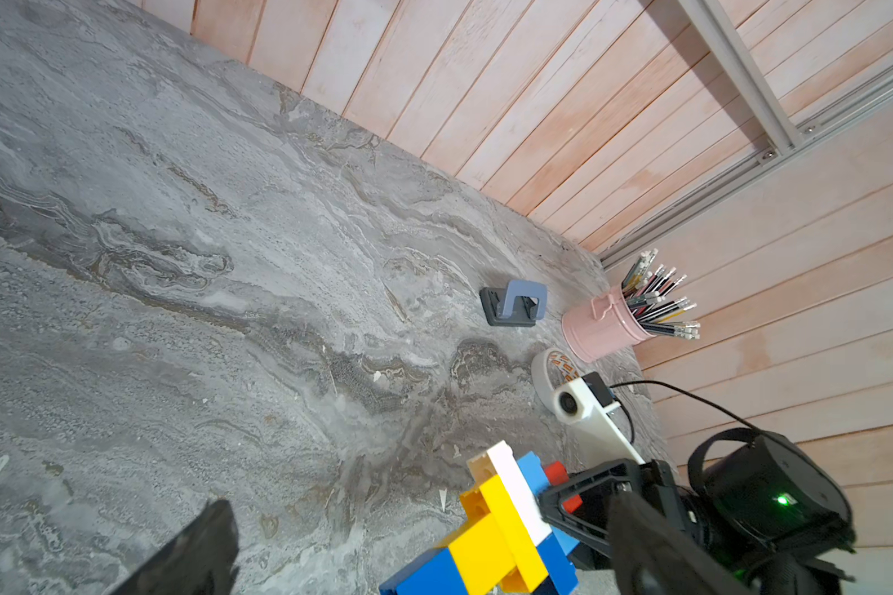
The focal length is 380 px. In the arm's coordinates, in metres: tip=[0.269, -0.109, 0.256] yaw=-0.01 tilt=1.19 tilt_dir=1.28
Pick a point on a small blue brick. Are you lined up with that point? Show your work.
Small blue brick: pixel (423, 594)
Spot straight below the gripper: (222, 562)
Offset right in the picture ≈ 0.081 m
Offset up in the picture ≈ -0.016 m
Picture right, in the arm's axes = (cos(yaw), sin(yaw)) = (cos(-0.01), sin(-0.01)) = (1.000, -0.010)
Picture up, in the arm's axes = (-sin(yaw), cos(yaw)) = (0.010, 1.000)
Move = offset right × picture right + offset up × picture up = 0.081 × (1.000, -0.010) + (-0.016) × (0.010, 1.000) = (0.081, -0.017) m
New position = tip + move = (0.269, -0.109) + (0.081, -0.017) = (0.350, -0.126) m
Distance to move = √(0.081² + (-0.017)²) = 0.083 m
Lined up (within 0.02 m)? 0.083 ≥ 0.02, so no
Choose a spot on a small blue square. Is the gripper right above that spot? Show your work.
Small blue square: pixel (529, 462)
Spot straight below the gripper: (222, 562)
Offset right in the picture ≈ 0.155 m
Offset up in the picture ≈ 0.053 m
Picture right, in the arm's axes = (cos(yaw), sin(yaw)) = (cos(-0.01), sin(-0.01)) = (1.000, -0.010)
Picture up, in the arm's axes = (-sin(yaw), cos(yaw)) = (0.010, 1.000)
Move = offset right × picture right + offset up × picture up = 0.155 × (1.000, -0.010) + 0.053 × (0.010, 1.000) = (0.156, 0.051) m
New position = tip + move = (0.269, -0.109) + (0.156, 0.051) = (0.425, -0.058) m
Distance to move = √(0.156² + 0.051²) = 0.164 m
Lined up (within 0.02 m)? 0.164 ≥ 0.02, so no
